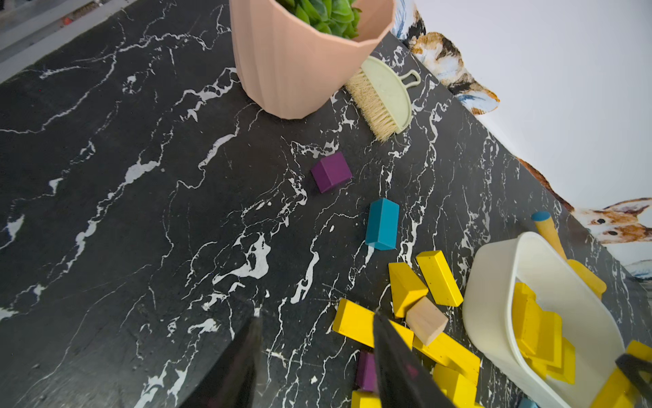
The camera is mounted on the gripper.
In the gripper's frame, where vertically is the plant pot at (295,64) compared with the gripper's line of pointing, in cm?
up 9.5
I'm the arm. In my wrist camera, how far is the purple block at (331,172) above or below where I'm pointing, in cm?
up 0.3
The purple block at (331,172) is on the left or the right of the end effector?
right
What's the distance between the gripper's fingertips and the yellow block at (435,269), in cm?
22.7
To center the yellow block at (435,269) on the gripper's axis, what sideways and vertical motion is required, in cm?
right 14.0, down 10.6
